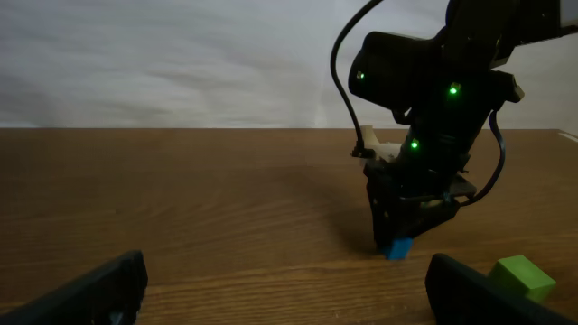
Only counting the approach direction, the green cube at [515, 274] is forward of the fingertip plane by 0.070 metres.
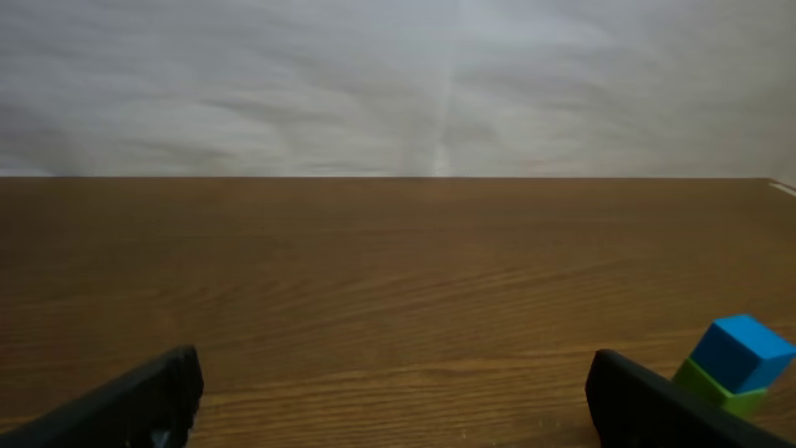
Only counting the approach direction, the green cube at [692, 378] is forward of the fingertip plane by 0.106 metres.
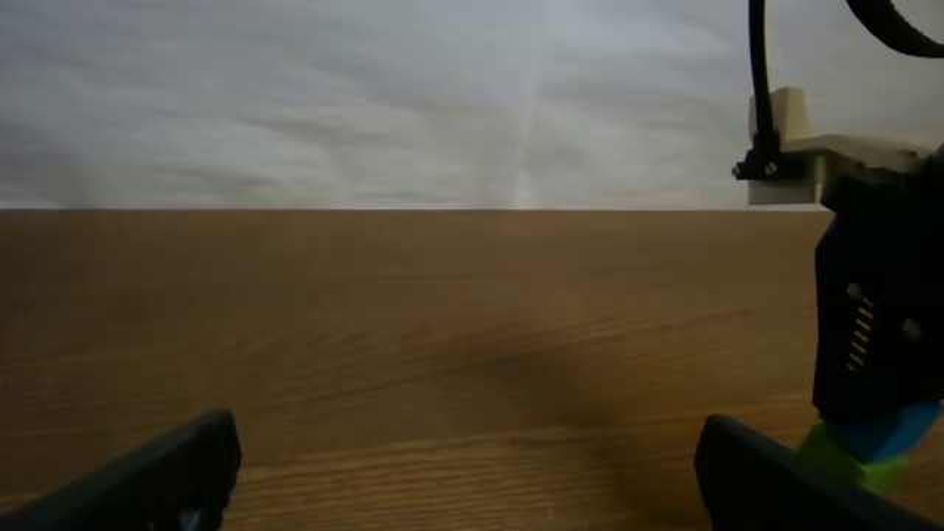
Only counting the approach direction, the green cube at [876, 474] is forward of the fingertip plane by 0.093 metres.
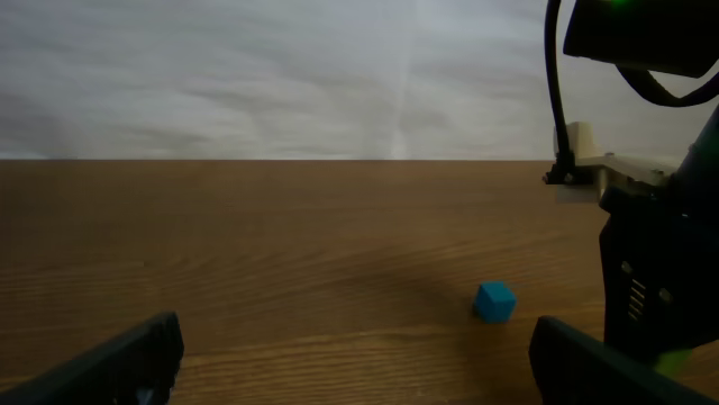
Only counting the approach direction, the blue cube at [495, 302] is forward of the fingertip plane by 0.201 metres.
